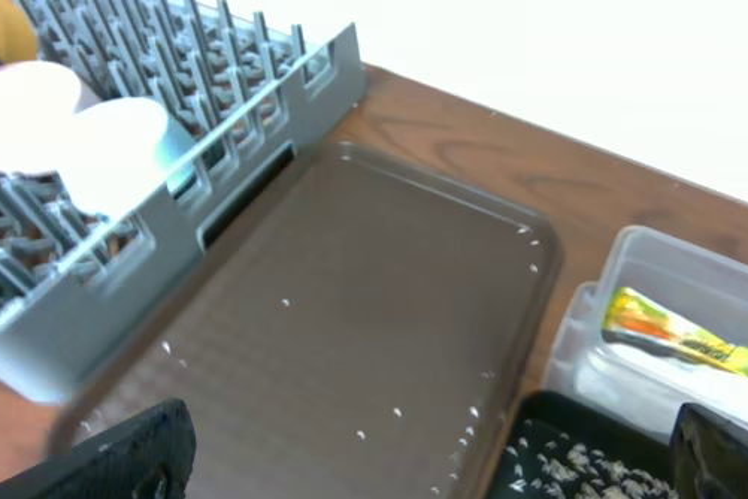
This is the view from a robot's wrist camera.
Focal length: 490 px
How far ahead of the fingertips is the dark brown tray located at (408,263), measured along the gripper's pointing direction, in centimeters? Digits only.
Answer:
35.8
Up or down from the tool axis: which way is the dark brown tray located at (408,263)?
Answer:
down
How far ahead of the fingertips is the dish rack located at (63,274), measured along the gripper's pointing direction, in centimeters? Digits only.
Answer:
22.6
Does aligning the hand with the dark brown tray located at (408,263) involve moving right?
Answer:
No.
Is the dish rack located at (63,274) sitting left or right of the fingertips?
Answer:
left
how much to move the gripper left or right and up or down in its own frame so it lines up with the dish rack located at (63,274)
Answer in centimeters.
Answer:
left by 25.2 / down by 7.1
